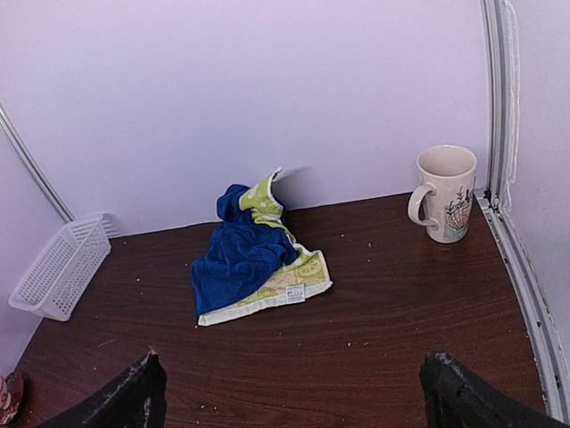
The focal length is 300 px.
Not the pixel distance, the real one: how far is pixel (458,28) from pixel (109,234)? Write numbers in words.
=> One thousand thirty-seven millimetres
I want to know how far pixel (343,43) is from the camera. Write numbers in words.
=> Four hundred twenty-four millimetres
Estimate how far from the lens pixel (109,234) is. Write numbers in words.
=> Eight hundred forty-nine millimetres
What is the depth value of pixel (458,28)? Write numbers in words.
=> Three hundred sixty-four millimetres
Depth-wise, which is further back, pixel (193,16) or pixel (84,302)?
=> Pixel (84,302)
